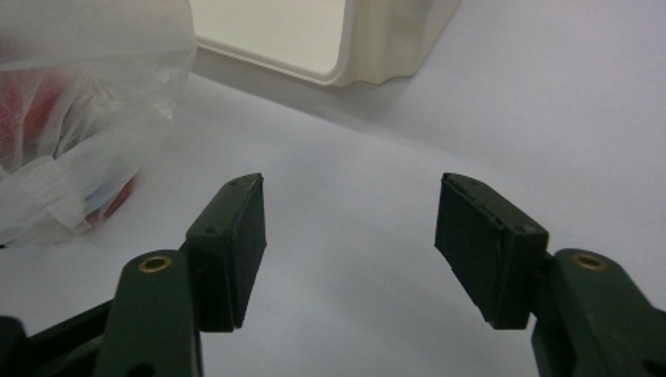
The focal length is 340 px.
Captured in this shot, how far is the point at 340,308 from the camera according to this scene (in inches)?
5.61

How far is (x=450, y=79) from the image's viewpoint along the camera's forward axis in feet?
0.675

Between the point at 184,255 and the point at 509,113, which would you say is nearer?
the point at 184,255

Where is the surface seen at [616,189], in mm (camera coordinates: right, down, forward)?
(131, 1, 156)

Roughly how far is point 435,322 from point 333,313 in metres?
0.041

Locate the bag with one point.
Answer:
(79,118)

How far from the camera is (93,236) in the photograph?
175 millimetres

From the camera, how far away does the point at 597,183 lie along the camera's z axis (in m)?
0.159

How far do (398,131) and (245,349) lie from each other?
13.1 centimetres

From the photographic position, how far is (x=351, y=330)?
0.137 meters

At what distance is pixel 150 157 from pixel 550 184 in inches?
8.45

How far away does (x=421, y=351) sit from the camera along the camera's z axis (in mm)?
130

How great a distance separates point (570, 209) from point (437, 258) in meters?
0.066

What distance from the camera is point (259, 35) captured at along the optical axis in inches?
9.82

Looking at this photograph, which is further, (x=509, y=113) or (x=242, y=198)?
(x=509, y=113)

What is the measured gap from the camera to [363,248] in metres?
0.155

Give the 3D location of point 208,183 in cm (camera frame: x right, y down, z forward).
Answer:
(-6.7, -0.3, 18.5)

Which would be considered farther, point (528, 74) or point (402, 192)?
point (528, 74)
